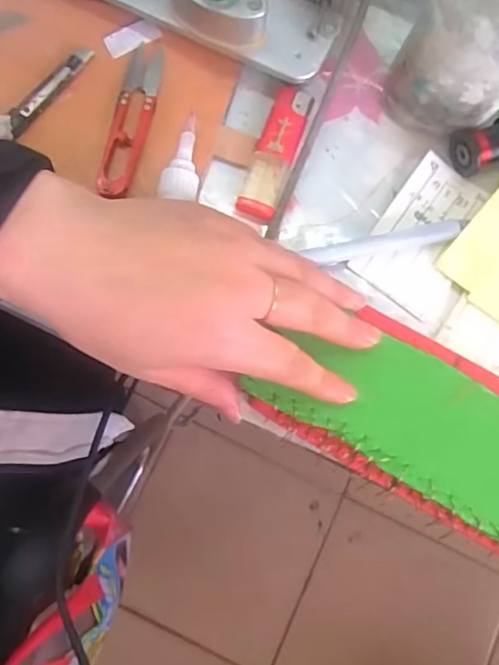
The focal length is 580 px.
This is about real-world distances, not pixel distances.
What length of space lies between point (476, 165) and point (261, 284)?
169 millimetres

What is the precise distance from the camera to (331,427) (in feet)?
0.991

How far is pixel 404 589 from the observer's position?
3.246ft

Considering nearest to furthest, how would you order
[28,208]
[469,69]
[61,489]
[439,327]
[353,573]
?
1. [28,208]
2. [469,69]
3. [439,327]
4. [61,489]
5. [353,573]

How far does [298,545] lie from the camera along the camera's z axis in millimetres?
1012

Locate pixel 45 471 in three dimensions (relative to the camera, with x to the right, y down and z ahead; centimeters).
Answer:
(-15.8, 10.5, 44.3)

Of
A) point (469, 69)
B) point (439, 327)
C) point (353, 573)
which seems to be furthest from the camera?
point (353, 573)

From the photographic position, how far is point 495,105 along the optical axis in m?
0.318

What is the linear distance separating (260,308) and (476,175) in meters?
0.179

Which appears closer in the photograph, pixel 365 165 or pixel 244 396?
pixel 244 396

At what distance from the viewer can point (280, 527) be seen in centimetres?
103.8

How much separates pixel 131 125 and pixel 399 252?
0.581 ft

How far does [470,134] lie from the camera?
1.131 feet

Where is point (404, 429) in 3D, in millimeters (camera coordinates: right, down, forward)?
(81, 50, 314)

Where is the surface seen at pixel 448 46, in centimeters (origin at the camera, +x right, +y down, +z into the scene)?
(10.0, -14.5, 28.9)

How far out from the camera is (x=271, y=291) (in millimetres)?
263

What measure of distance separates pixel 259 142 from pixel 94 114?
0.103 meters

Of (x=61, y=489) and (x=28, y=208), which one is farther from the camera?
(x=61, y=489)

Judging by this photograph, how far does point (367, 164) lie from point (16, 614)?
35.5 cm

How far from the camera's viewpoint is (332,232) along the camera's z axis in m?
0.345

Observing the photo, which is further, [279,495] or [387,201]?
[279,495]

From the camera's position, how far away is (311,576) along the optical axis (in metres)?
0.979

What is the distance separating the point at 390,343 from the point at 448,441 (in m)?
0.059
